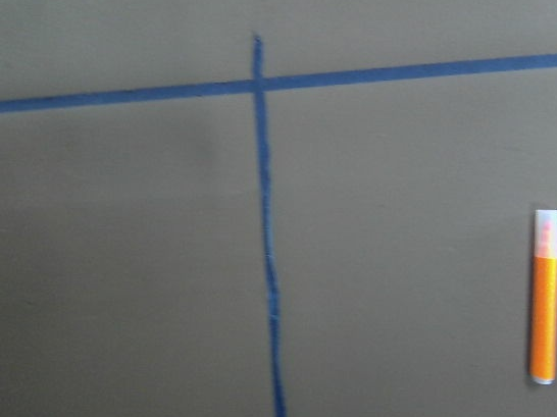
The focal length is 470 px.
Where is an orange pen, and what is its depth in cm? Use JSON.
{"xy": [547, 218], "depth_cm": 36.0}
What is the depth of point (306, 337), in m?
0.376
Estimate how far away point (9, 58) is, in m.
0.369
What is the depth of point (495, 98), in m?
0.358
